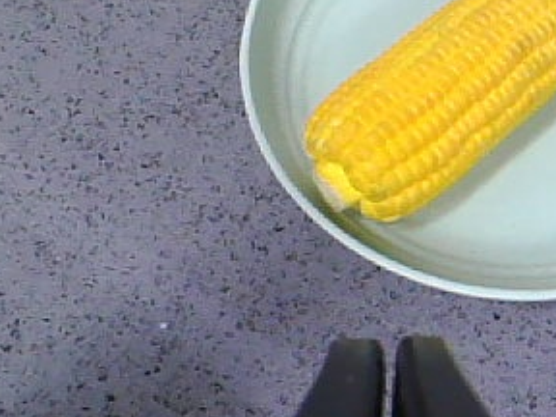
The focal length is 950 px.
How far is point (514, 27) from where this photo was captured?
286mm

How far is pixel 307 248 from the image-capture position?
1.011 feet

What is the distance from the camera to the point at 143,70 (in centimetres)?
35.0

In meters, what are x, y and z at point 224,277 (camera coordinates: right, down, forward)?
(-0.016, 0.022, 0.309)

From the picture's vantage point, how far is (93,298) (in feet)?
1.025

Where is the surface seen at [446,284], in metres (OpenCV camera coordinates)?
(0.048, 0.022, 0.271)

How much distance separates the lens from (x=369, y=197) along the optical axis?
28.0 centimetres

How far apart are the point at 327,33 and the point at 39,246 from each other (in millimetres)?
121

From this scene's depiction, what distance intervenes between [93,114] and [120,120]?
0.010 meters

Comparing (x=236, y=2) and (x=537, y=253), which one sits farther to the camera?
(x=236, y=2)

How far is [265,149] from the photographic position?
298 mm

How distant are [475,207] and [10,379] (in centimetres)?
15.2

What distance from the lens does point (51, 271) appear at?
0.319m

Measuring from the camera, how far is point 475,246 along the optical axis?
0.969ft

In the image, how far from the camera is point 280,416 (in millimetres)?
286

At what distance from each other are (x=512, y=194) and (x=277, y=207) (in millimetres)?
77

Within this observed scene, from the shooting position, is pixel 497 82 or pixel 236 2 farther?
pixel 236 2

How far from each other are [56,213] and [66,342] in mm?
46

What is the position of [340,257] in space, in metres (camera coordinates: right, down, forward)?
(0.020, 0.016, 0.305)

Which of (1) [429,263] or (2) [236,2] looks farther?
(2) [236,2]

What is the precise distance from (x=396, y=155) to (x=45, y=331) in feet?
0.403
